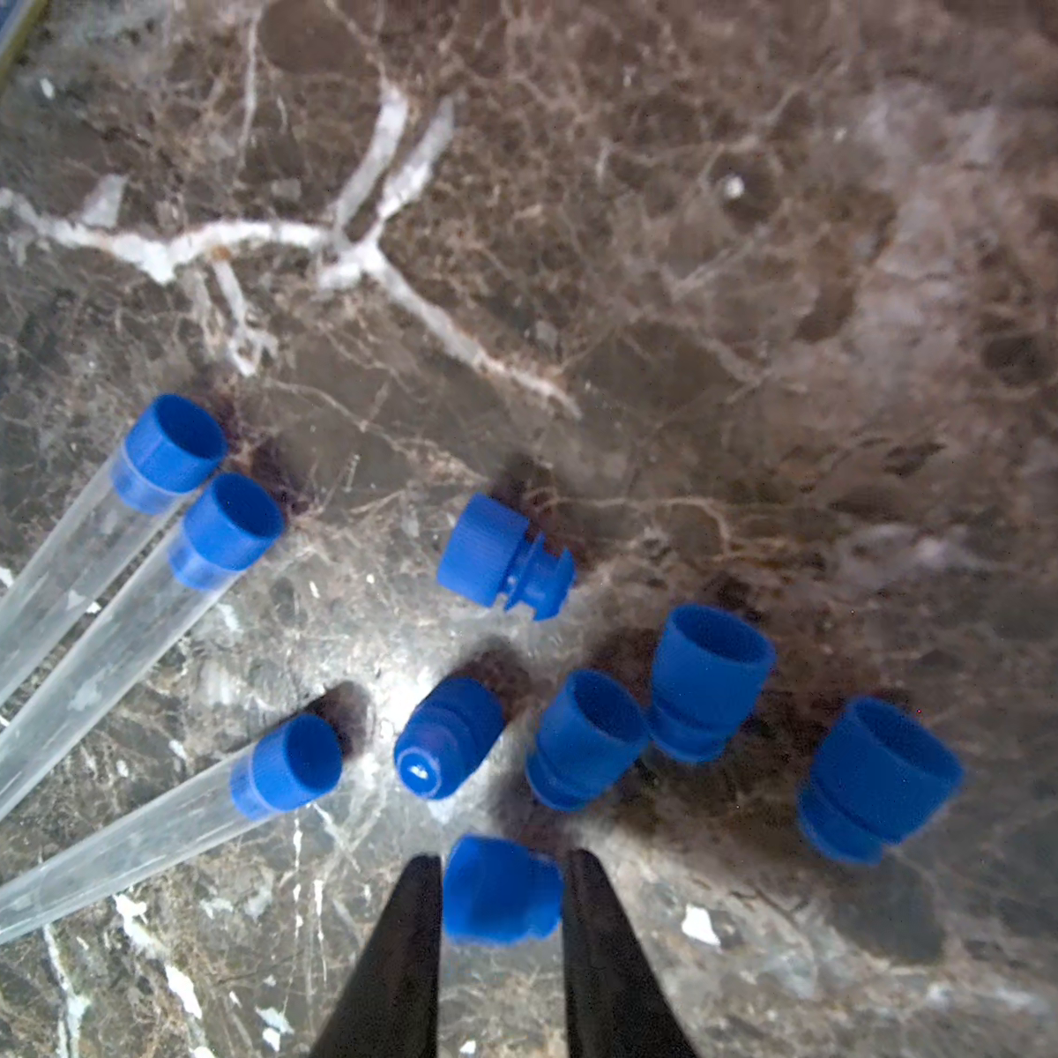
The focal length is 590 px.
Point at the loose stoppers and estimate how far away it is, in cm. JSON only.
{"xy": [582, 737], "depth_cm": 9.2}
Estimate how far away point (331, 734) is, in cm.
12.4
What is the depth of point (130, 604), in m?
0.14
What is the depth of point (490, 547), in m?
0.09
